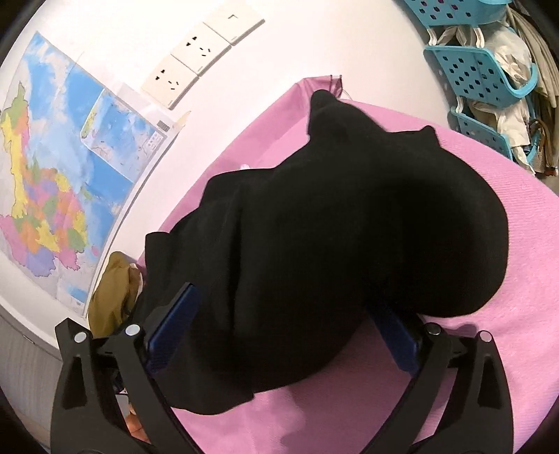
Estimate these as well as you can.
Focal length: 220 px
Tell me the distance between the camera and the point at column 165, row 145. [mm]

364

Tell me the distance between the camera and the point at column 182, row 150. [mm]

384

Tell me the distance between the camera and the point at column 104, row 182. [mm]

361

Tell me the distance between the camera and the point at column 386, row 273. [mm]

91

